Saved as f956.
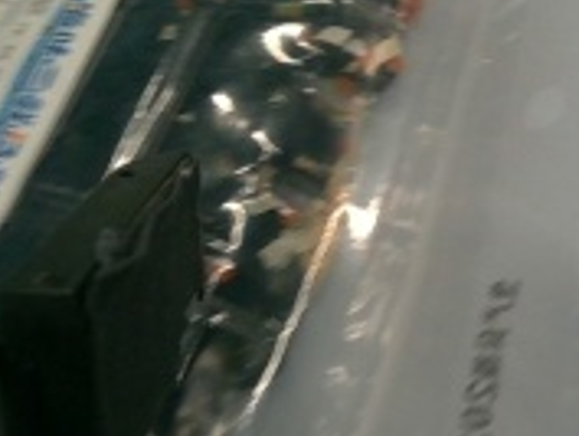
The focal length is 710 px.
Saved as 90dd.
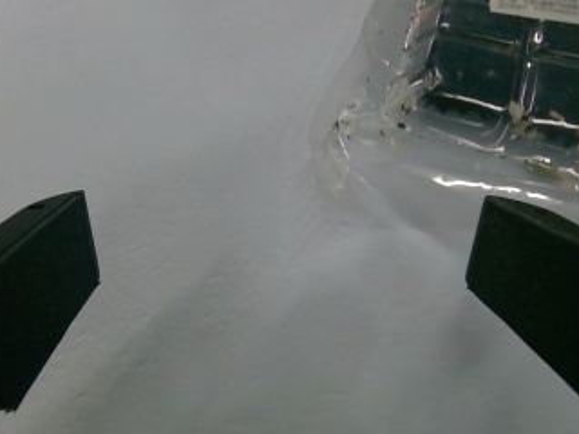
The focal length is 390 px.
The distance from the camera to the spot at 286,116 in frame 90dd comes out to 16.3 centimeters.
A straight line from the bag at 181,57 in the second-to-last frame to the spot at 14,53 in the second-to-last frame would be 4.2 centimeters long.
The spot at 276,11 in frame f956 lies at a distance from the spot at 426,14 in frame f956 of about 3.7 centimeters.
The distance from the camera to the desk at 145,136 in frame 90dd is 15.7 centimeters.
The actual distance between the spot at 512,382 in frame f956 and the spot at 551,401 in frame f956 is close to 0.7 centimeters.
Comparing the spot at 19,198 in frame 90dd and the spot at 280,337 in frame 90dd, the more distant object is the spot at 19,198 in frame 90dd.
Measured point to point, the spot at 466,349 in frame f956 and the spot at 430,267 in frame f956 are 1.7 centimeters apart.
